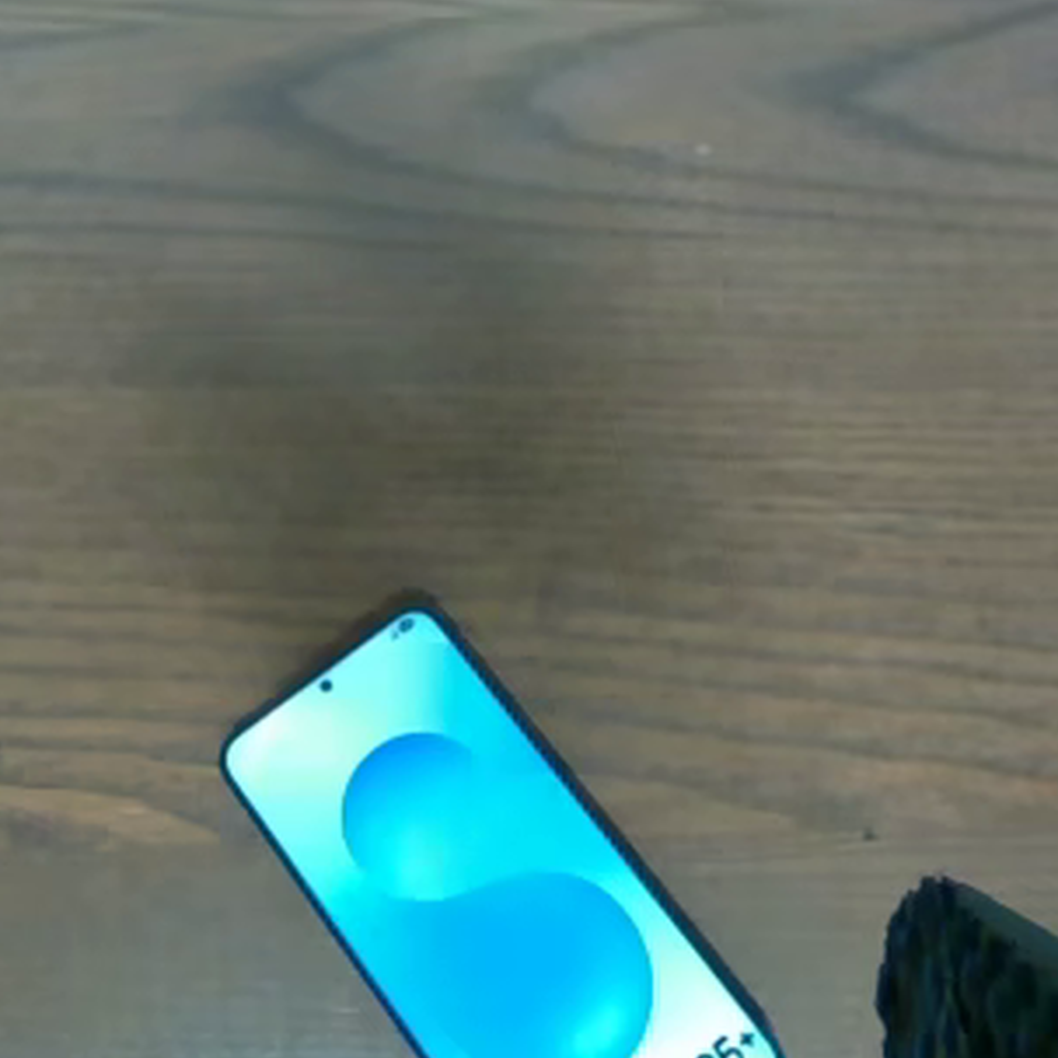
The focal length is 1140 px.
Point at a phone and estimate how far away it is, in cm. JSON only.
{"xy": [577, 1017], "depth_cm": 28.8}
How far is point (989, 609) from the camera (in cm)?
33.0
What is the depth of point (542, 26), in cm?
40.5
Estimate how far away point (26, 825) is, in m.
0.32
